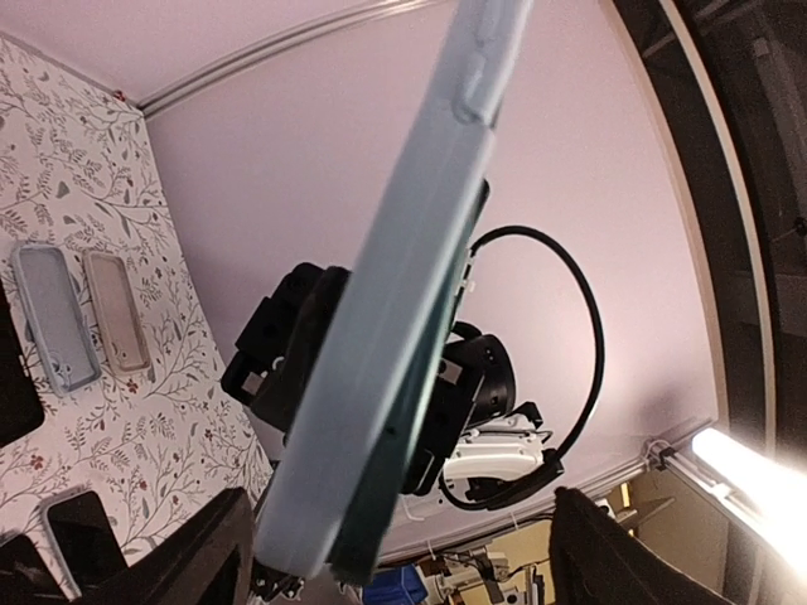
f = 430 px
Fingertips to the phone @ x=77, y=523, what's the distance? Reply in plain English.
The Euclidean distance from the gripper fingertips to the phone @ x=77, y=523 is 0.348 meters.
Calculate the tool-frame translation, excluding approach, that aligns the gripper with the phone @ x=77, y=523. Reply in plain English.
The alignment correction needed for the phone @ x=77, y=523 in gripper coordinates is 0.273 meters left and 0.197 meters down.
